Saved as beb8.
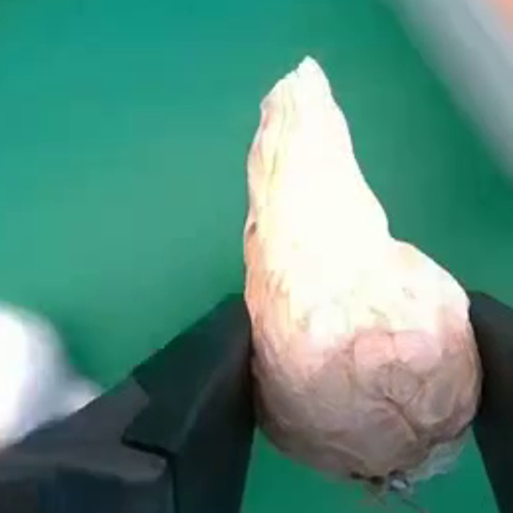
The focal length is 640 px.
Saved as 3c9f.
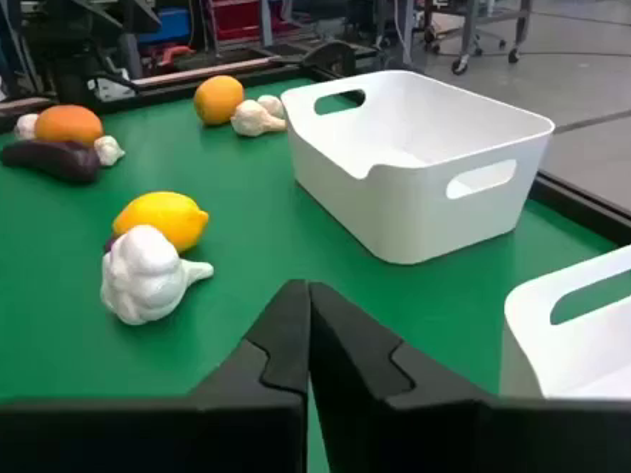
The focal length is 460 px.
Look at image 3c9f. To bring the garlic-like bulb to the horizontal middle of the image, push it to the right.
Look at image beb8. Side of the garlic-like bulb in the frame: right.
